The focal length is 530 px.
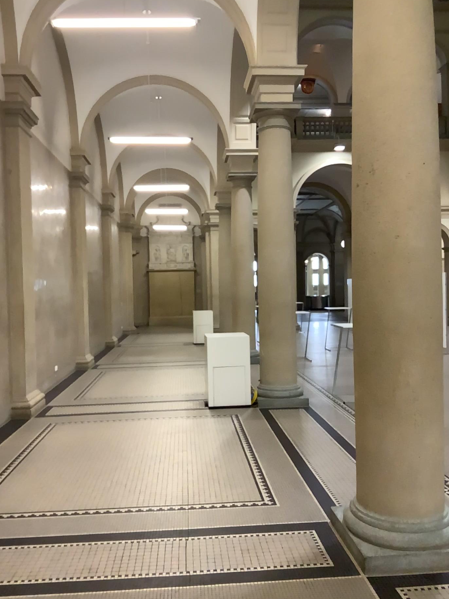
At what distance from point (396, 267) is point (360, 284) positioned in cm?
25

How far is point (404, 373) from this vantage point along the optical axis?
317 cm

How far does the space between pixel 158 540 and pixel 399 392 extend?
184 cm

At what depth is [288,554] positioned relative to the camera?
10.7 feet

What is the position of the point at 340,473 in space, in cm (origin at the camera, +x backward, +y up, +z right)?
(-451, -148, 99)

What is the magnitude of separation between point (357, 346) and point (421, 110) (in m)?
1.47

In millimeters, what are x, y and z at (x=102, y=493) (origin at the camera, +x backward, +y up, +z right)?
(-4316, -1587, -1000)

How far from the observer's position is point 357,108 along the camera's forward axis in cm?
328

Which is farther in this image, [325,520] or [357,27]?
[325,520]

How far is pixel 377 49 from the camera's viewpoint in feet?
10.3

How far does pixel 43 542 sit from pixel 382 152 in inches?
131

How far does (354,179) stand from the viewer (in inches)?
131

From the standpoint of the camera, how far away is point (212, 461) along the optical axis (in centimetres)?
494

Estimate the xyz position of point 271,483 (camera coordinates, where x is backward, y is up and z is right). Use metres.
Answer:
(-4.37, -1.52, 0.39)

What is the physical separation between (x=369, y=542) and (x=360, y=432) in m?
0.63

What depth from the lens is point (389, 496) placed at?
3223 mm

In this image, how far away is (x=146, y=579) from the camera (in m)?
3.03

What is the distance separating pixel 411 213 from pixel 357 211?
12.7 inches

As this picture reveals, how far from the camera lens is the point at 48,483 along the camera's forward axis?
4548 mm
